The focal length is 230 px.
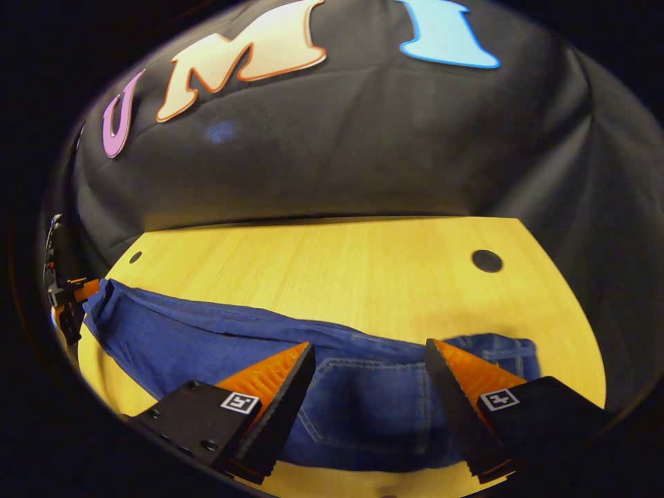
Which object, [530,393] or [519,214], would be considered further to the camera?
[519,214]

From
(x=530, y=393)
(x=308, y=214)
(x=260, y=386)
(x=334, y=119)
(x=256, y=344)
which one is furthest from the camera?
(x=308, y=214)

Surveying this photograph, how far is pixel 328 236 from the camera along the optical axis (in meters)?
0.418

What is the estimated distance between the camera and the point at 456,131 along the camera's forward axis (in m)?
0.320

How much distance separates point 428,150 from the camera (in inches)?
14.03

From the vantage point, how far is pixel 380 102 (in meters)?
0.308

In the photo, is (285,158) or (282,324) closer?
(282,324)

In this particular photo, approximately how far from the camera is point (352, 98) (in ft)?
1.010

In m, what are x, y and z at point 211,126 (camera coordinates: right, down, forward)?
(-0.264, -0.282, 0.346)

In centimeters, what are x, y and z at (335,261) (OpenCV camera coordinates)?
(0.5, 2.3, 36.0)

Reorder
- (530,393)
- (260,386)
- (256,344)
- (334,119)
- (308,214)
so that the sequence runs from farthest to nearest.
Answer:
(308,214)
(334,119)
(256,344)
(260,386)
(530,393)

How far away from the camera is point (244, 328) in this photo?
262 mm

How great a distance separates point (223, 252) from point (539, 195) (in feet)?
2.525

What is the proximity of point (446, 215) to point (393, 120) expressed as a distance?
0.851ft

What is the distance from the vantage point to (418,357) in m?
0.195

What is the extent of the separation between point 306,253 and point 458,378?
333 mm

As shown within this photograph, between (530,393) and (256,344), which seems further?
(256,344)

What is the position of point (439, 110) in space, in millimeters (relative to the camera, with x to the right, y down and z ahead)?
(180, -293, 298)

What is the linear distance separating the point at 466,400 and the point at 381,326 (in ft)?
0.646

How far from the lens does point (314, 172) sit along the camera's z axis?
1.352ft

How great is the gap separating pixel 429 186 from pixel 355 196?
15.3 centimetres

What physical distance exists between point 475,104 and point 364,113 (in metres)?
0.218

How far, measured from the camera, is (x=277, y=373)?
0.100 m
